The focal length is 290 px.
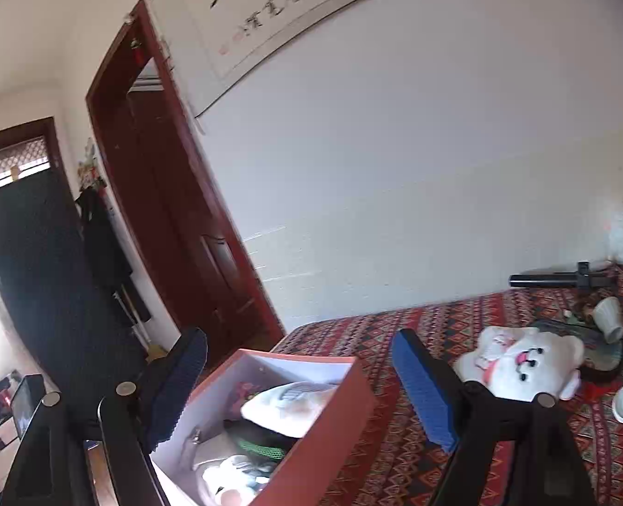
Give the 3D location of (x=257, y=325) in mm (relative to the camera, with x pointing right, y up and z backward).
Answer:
(-413, -553, -2108)

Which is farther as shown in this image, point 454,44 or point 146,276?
point 146,276

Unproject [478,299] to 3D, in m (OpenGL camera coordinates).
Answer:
(0.427, -0.118, -0.631)

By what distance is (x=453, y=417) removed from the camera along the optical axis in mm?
67

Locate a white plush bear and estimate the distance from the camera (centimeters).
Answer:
(526, 361), 29.0 centimeters

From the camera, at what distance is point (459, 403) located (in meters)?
0.07

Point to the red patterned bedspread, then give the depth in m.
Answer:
(416,468), 0.307 m

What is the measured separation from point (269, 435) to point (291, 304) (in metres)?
0.66

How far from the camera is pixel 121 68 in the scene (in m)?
1.14

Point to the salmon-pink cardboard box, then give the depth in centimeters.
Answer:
(299, 477), 28.8 centimeters

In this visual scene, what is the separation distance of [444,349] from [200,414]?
53.1 centimetres

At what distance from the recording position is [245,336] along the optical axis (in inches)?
79.00

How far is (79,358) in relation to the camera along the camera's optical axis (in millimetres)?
1572

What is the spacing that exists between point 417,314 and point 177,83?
117.1 cm

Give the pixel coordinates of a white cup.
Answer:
[607, 317]

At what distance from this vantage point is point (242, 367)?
0.60 meters

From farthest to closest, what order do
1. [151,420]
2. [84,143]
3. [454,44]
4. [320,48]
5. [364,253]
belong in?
1. [84,143]
2. [364,253]
3. [320,48]
4. [454,44]
5. [151,420]

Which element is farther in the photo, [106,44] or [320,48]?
[106,44]

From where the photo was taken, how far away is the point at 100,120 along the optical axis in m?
1.34

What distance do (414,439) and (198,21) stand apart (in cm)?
134.5

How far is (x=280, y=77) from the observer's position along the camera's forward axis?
729 millimetres
